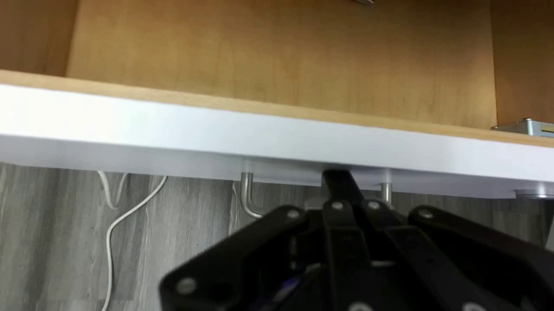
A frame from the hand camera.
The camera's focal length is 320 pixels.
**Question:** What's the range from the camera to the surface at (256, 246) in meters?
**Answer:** 0.100

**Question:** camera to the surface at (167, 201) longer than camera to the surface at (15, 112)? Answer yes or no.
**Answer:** Yes

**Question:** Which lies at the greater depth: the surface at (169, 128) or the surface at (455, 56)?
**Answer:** surface at (455, 56)

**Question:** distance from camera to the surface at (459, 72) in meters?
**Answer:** 0.285

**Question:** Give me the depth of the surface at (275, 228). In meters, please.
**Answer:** 0.110

